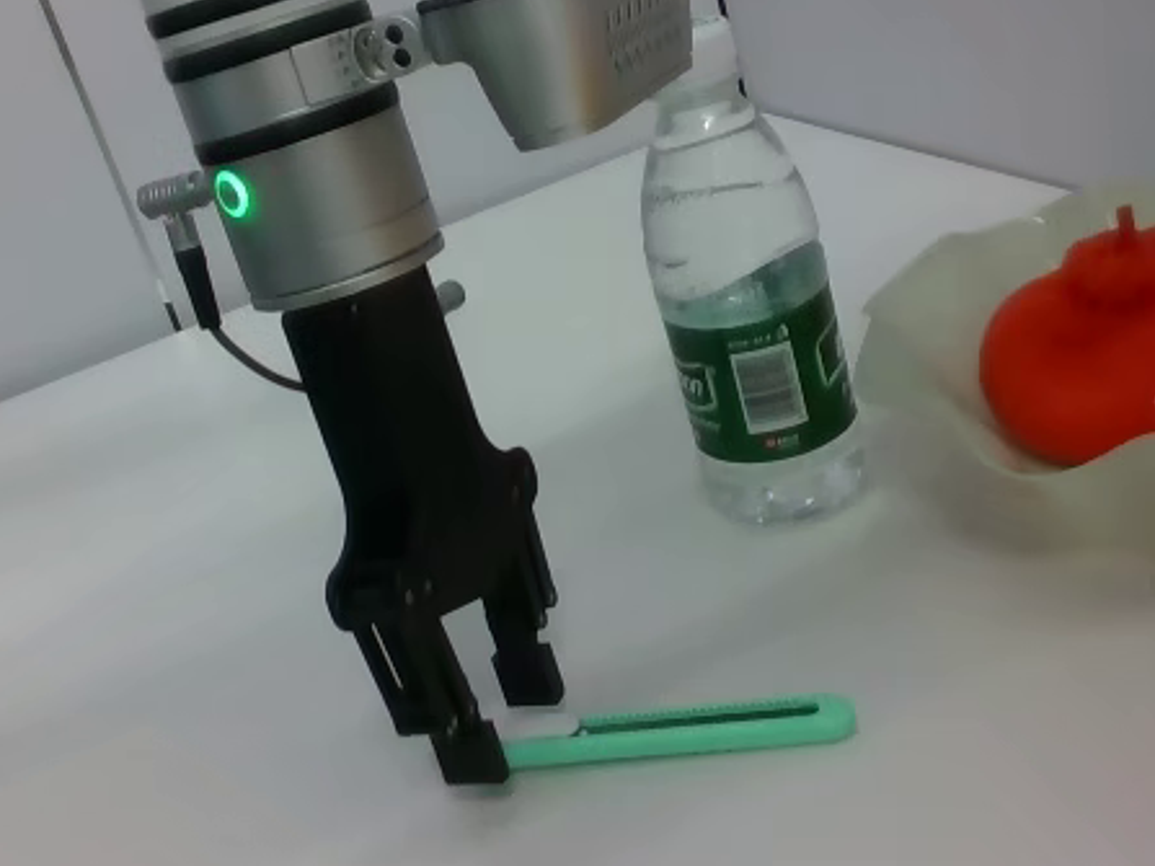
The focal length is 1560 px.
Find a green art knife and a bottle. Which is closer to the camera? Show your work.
Green art knife: pixel (686, 735), depth ≈ 46.0 cm
Bottle: pixel (755, 345), depth ≈ 52.9 cm
Comparison: 46.0 < 52.9
Closer to the camera: green art knife
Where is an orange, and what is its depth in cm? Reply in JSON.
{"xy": [1104, 327], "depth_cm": 52.4}
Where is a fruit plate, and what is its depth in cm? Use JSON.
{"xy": [944, 337], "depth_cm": 57.5}
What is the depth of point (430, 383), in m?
0.426
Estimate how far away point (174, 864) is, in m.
0.484
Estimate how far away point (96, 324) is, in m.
0.960
